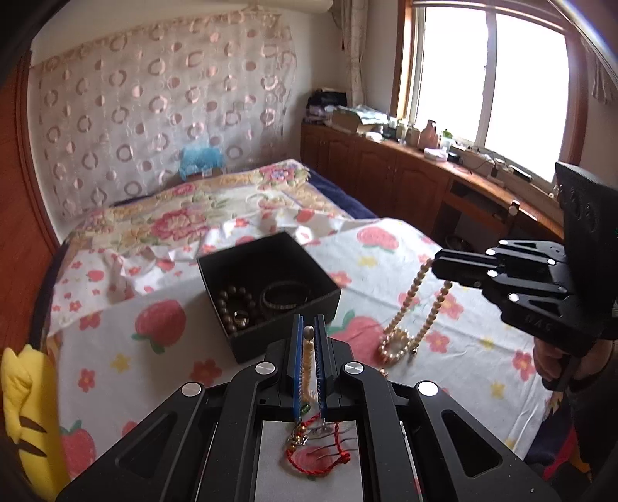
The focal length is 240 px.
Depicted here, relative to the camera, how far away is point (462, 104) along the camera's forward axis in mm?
1185

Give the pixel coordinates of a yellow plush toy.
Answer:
(23, 406)

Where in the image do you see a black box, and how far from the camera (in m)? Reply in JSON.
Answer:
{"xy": [251, 344], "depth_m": 0.215}

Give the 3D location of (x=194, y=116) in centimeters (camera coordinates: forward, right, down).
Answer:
(147.1, -90.6, -116.8)

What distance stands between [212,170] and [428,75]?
1939 mm

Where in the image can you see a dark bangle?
(286, 295)

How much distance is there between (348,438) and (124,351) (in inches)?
10.66

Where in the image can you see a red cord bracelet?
(321,456)

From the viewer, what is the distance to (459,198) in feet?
3.535

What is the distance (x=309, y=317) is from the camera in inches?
9.57

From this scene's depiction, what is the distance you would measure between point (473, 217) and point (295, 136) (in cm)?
171.6

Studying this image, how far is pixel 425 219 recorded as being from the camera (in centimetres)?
132.3

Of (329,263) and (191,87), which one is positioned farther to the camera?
(191,87)

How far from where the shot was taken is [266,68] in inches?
57.84

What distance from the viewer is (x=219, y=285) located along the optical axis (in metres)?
0.292

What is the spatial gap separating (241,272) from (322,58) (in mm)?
2357

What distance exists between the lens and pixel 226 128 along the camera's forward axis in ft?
5.499

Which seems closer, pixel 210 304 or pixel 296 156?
pixel 210 304

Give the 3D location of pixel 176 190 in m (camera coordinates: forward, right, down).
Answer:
(1.128, -0.729, -0.396)

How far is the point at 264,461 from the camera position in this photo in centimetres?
15.3

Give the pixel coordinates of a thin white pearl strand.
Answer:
(308, 359)

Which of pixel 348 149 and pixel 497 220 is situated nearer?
pixel 497 220
